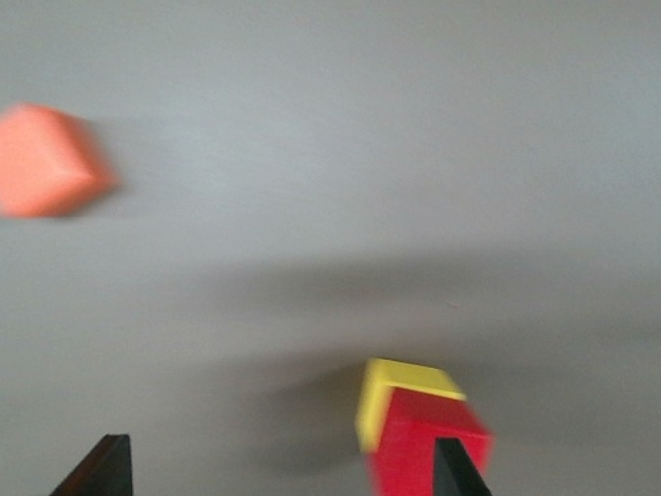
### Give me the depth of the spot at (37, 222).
336 mm

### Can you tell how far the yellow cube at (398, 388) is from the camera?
322 mm

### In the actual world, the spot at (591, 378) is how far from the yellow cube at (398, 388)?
155 mm

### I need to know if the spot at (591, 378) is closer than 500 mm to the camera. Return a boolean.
true

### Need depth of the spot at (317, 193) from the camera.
344 mm

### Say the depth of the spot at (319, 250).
349 mm

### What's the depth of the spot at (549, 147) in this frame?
352 mm

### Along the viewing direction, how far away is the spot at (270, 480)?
366 mm

